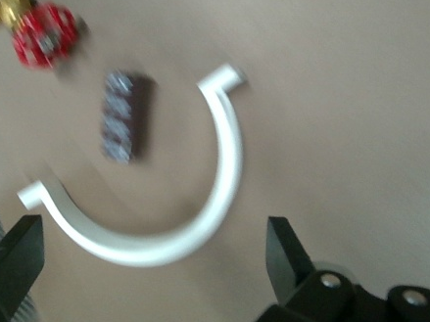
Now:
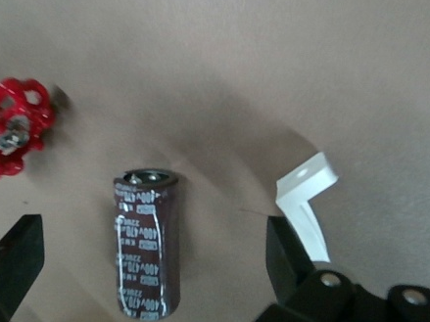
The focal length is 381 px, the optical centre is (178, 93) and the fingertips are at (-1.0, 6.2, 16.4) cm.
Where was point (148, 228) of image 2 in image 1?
[125, 104]
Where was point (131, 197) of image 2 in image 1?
[117, 83]
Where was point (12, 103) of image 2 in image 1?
[50, 18]
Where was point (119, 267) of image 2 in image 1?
[105, 128]
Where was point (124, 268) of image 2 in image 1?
[107, 126]
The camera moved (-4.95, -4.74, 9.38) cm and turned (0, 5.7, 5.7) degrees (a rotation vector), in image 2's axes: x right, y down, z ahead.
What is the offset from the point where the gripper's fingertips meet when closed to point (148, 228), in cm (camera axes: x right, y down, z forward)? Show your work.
In image 1: (125, 104)
Lens distortion: small
Without the rotation = (125, 104) rotated by (0, -5.7, -5.7) degrees = (87, 111)
Parallax in y = 111 - 228 = -117 px
Pixels from centre = 111 - 93 = 18 px
Depth = (focal length * move down - pixels from centre * move ahead) / parallax = (381 * (-4.74) - 18 * 9.38) / (-117) = (-1805.94 - 168.84) / (-117) = -1974.78 / (-117) = 16.9 cm
Right of the camera = (x - centre x) * depth / focal length = (148 - 178) * 16.9 / 381 = -1.3 cm
Down from the camera = (y - centre y) * depth / focal length = (228 - 93) * 16.9 / 381 = 6.0 cm
From the fingertips = (right, down, depth) - fingertips = (-1.3, 6.0, 16.9) - (-1.0, 6.2, 16.4) = (-0.3, -0.2, 0.5) cm
Between the fingers? yes
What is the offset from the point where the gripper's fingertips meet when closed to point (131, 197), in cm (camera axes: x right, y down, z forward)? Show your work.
In image 1: (117, 83)
Lens distortion: small
Without the rotation = (117, 83) rotated by (0, -5.7, -5.7) degrees = (77, 91)
Parallax in y = 91 - 197 = -106 px
Pixels from centre = 91 - 93 = -2 px
Depth = (focal length * move down - pixels from centre * move ahead) / parallax = (381 * (-4.74) - (-2) * 9.38) / (-106) = (-1805.94 - (-18.76)) / (-106) = -1787.18 / (-106) = 16.9 cm
Right of the camera = (x - centre x) * depth / focal length = (131 - 178) * 16.9 / 381 = -2.1 cm
Down from the camera = (y - centre y) * depth / focal length = (197 - 93) * 16.9 / 381 = 4.6 cm
From the fingertips = (right, down, depth) - fingertips = (-2.1, 4.6, 16.9) - (-1.0, 6.2, 16.4) = (-1.1, -1.6, 0.5) cm
Between the fingers? maybe
